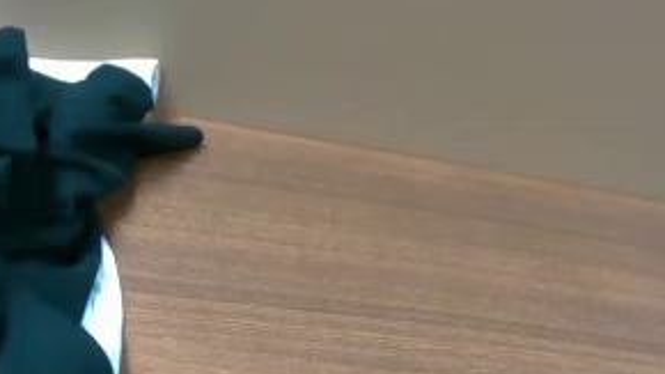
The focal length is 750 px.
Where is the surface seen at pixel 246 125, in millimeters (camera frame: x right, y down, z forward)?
(-72, -51, 627)

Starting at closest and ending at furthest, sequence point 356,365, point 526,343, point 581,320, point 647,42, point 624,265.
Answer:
point 356,365, point 526,343, point 581,320, point 624,265, point 647,42

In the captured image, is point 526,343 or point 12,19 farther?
point 12,19

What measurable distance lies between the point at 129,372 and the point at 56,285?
5.4 cm

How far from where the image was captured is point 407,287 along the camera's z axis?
1.498ft

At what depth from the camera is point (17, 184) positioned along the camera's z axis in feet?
1.152

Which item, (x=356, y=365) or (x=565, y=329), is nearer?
(x=356, y=365)

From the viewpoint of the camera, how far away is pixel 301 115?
62.1cm

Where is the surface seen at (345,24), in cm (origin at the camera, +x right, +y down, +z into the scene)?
(1.0, -12.5, 58.2)

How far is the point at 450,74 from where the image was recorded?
0.601 meters

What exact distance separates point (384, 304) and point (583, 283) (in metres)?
0.156

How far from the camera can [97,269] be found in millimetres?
397

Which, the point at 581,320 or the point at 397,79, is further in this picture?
the point at 397,79

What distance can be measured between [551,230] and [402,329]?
0.198 meters

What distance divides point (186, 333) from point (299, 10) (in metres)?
0.292

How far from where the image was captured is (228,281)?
0.429 m

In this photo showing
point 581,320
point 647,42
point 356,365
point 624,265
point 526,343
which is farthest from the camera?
point 647,42

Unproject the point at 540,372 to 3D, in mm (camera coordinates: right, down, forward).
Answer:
(115, 103, 406)

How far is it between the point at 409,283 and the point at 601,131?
0.262 metres

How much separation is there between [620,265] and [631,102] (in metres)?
0.149

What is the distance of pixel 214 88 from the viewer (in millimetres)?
611

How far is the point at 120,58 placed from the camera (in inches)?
23.65

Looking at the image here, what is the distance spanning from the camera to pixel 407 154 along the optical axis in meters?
0.637
